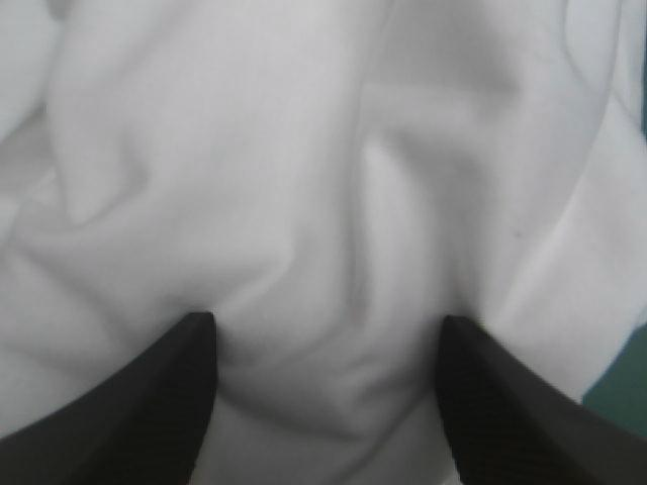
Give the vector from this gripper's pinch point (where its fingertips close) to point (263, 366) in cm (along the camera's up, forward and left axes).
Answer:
(-0.4, 0.1, 1.6)

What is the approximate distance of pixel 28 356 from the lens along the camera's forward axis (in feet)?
0.403

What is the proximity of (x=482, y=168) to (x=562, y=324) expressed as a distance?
0.139 ft

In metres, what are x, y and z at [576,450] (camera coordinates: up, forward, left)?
(-0.031, 0.068, -0.034)

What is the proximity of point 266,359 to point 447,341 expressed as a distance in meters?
0.043

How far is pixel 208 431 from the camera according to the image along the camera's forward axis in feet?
0.429

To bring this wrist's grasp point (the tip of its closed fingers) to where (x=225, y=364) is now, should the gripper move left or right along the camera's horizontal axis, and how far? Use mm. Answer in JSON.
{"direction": "left", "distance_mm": 25}

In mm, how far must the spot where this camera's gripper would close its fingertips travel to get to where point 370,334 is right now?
11

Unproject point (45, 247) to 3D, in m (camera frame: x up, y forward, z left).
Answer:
(-0.007, 0.120, 0.066)

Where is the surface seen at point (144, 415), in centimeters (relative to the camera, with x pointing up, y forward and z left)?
(-3.1, 7.8, 2.8)

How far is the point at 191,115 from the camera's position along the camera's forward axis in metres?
0.125

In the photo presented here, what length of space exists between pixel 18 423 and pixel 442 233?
0.372 ft

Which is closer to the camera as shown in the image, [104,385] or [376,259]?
[104,385]

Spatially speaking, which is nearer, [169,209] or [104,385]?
[104,385]

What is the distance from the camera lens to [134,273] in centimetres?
12.0

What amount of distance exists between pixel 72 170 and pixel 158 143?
0.075ft

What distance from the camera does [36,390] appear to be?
12.3cm

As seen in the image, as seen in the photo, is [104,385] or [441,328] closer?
[104,385]

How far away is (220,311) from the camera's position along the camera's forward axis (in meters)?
0.121

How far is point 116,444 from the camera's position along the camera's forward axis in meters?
0.068

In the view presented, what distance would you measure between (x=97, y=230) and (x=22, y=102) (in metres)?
0.043

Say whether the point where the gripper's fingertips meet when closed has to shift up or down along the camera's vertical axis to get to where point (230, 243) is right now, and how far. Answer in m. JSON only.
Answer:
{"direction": "up", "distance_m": 0.026}

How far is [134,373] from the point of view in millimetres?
89

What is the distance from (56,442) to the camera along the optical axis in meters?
0.068

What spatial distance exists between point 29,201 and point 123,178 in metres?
0.026
